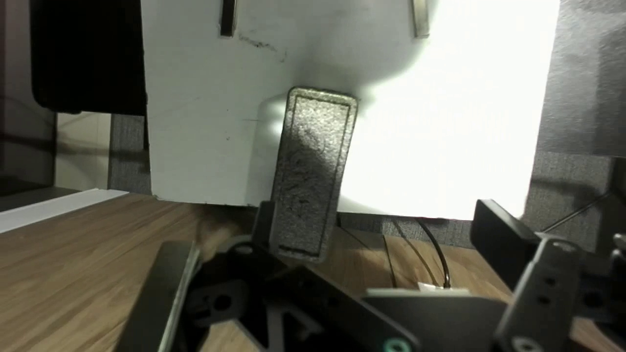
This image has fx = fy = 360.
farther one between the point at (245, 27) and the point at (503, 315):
point at (245, 27)
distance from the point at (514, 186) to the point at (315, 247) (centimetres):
15.2
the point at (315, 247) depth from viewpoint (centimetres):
26.5
